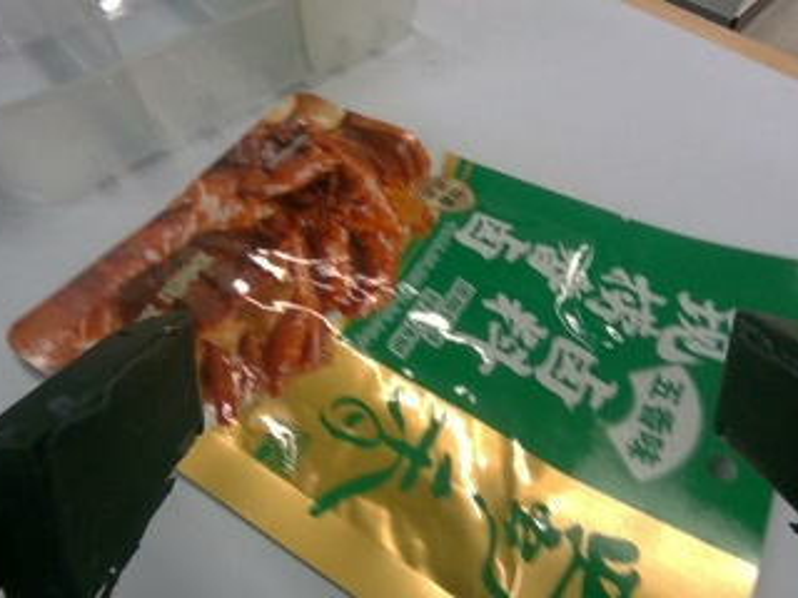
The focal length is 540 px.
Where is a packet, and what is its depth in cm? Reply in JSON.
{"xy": [480, 454], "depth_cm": 15.9}
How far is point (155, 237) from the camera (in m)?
0.206
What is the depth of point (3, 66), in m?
0.274
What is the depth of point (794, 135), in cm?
25.5
